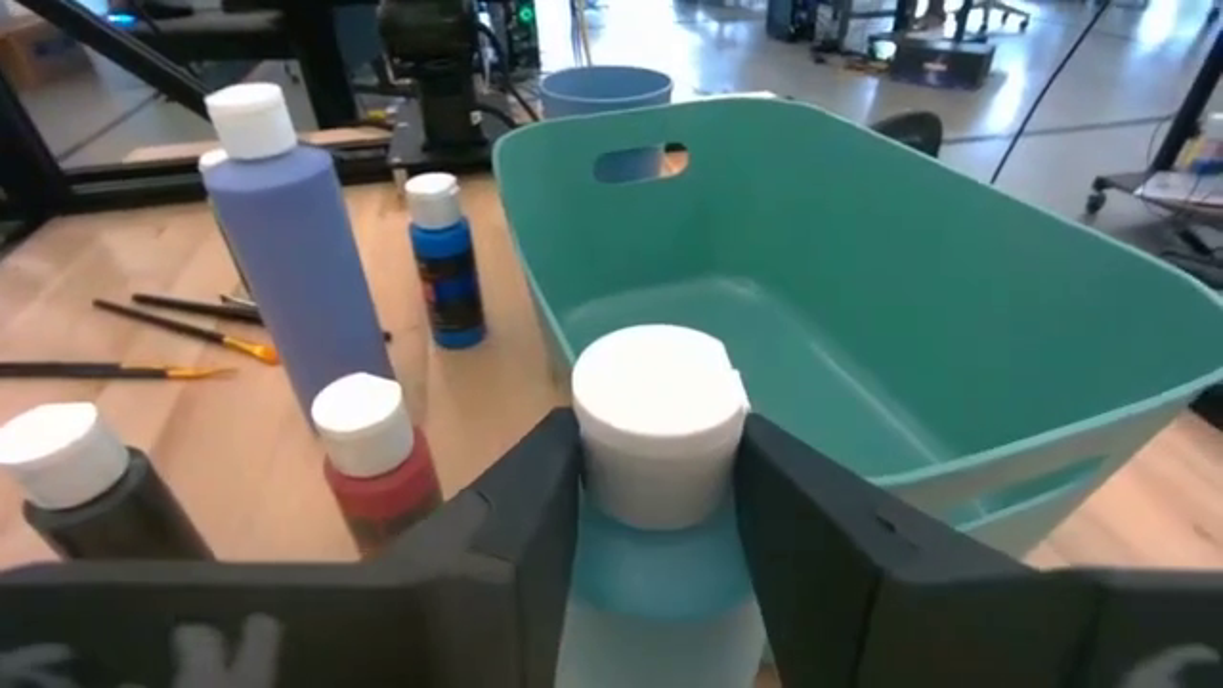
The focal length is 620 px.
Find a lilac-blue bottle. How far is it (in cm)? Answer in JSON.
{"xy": [274, 188], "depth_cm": 23.2}
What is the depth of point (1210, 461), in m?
0.282
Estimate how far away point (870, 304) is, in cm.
32.5
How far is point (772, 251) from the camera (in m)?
0.381
